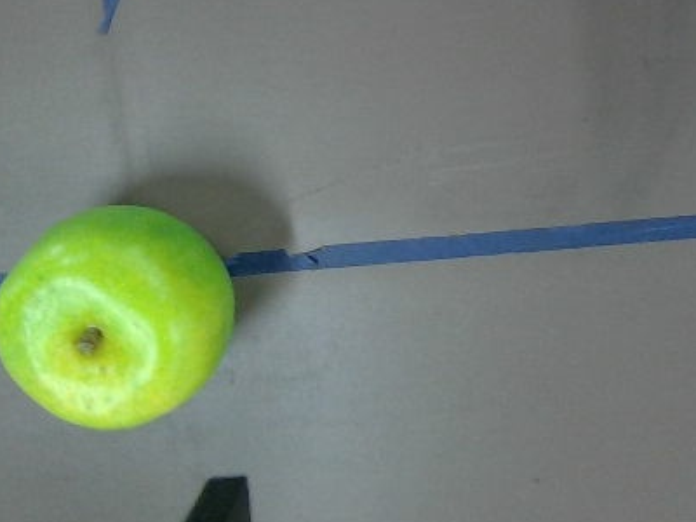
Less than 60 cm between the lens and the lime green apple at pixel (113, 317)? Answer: yes
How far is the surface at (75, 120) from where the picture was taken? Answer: Roughly 33.9 cm from the viewpoint.
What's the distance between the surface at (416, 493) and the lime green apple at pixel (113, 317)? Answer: About 15.7 cm, straight-line.
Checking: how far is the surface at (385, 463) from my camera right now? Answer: 36.3 cm or so.
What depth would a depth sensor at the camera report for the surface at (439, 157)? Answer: I'd say 32.4 cm.
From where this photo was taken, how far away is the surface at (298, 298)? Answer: 34.8 cm from the camera.
